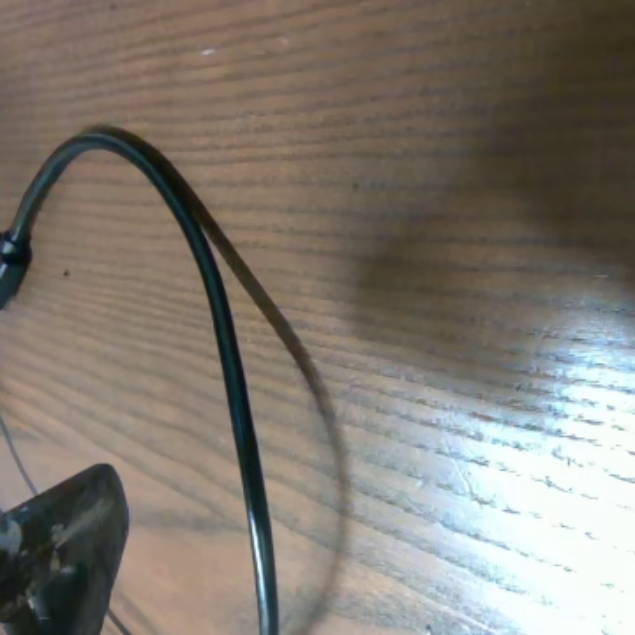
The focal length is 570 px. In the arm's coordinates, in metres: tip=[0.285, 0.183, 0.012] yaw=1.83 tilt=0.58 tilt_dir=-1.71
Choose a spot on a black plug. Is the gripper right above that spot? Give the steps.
Black plug: pixel (4, 267)
Where the gripper would land: (473, 457)
Offset right in the image ≈ -0.174 m
Offset up in the image ≈ 0.028 m
Image right, in the arm's axes = (cos(yaw), sin(yaw)) = (cos(1.83), sin(1.83)) = (-0.256, 0.967)
Image up, in the arm's axes = (-sin(yaw), cos(yaw)) = (-0.967, -0.256)
Move = offset right × image right + offset up × image up = -0.174 × (-0.256, 0.967) + 0.028 × (-0.967, -0.256) = (0.017, -0.175) m
Goal = tip + move = (0.285, 0.183) + (0.017, -0.175) = (0.302, 0.008) m
Distance to move = √(0.017² + (-0.175)²) = 0.176 m
Lined up (within 0.02 m)? 0.176 ≥ 0.02, so no
